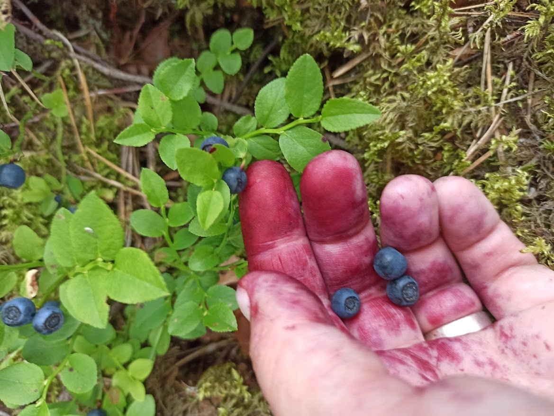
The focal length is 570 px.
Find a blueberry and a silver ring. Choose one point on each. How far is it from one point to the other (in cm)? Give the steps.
Blueberry: pixel (390, 264), depth ≈ 18.7 cm
Silver ring: pixel (461, 326), depth ≈ 19.3 cm
Offset in the image plane ≈ 3.3 cm
Depth offset = 19.3 − 18.7 = 0.6 cm
Total distance = √(offset in the image plane² + depth offset²) = √(3.3² + 0.6²) = 3.4 cm
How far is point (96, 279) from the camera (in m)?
0.146
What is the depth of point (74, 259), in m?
0.149
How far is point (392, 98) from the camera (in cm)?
20.5
